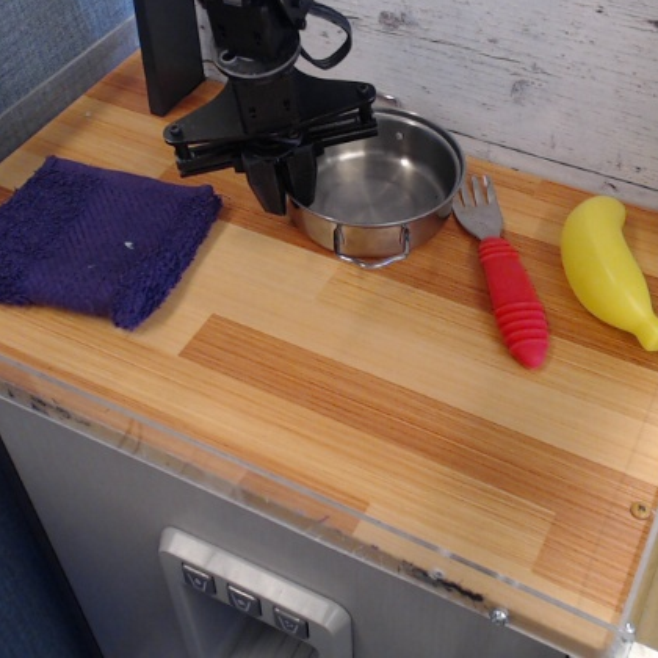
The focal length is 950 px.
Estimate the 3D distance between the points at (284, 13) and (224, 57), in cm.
3.8
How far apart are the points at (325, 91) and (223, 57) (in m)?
0.063
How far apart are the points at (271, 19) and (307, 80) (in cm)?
7.4
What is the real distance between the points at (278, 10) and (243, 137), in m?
0.074
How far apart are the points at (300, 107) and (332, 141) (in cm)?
3.6
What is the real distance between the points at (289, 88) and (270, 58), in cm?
2.5
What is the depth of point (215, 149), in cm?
46.8
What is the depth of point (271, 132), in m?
0.449
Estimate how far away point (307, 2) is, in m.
0.407
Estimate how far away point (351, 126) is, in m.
0.472
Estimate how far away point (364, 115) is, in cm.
46.8
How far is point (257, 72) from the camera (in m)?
0.408
